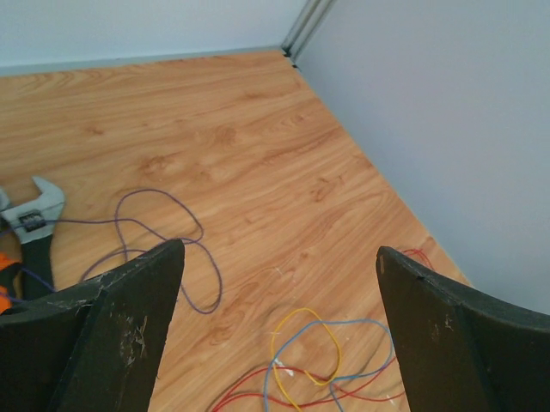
- the adjustable wrench seen at (31, 219) along-axis offset from the gripper tips (centimeters): 8.8
- gripper tip distance to the black tool handle seen at (35, 251) (centimeters): 23.7
- the adjustable wrench seen at (31, 219) left/right from fingers (centimeters; use signs: + is right): -21.3
